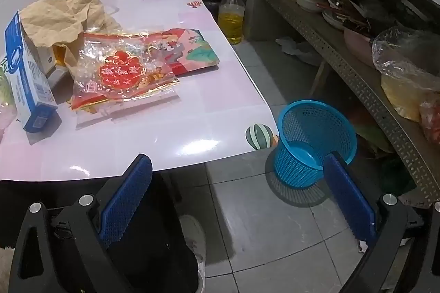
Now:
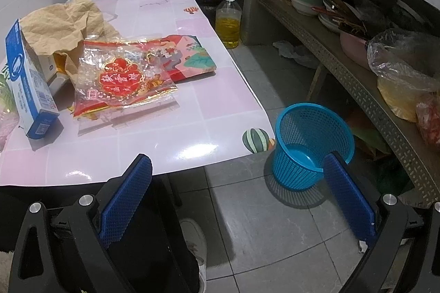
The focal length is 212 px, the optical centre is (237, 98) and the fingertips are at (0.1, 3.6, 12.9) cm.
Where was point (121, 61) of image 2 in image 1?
[122, 54]
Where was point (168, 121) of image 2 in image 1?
[169, 115]
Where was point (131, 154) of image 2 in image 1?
[130, 149]
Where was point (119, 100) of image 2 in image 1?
[118, 93]
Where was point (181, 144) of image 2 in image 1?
[182, 138]
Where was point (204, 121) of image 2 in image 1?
[206, 115]
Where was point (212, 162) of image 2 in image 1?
[213, 158]
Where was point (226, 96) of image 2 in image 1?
[229, 90]
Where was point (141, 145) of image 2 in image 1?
[141, 140]
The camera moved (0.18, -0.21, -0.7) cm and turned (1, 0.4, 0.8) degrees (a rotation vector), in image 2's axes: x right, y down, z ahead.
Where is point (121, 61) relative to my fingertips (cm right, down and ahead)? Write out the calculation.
In image 1: (122, 54)
Lens distortion: too large to triangulate
Estimated depth ≈ 27.3 cm
Right of the camera ≈ -16.9 cm
Down from the camera ≈ -5.4 cm
From the fingertips = (right, down, depth) - fingertips = (-16.9, -5.4, 27.3) - (0.1, 3.6, 12.9) = (-17.0, -9.0, 14.4) cm
Between the fingers? no
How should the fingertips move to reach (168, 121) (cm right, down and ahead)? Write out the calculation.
In image 1: (169, 115)
Lens distortion: small
Corrected for the turn = (169, 115) rotated by (-1, -0.4, -0.8) degrees = (168, 120)
Shift in y = 120 - 121 = -1 px, too small to triangulate
Estimated depth ≈ 22.9 cm
Right of the camera ≈ -7.8 cm
Down from the camera ≈ 2.6 cm
From the fingertips = (right, down, depth) - fingertips = (-7.8, 2.6, 22.9) - (0.1, 3.6, 12.9) = (-7.9, -1.0, 10.0) cm
Between the fingers? no
